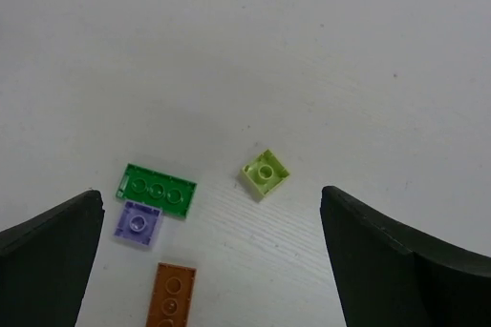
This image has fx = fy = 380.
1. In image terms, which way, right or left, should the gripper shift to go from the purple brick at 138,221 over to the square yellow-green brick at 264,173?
Right
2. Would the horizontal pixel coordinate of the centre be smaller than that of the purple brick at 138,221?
No
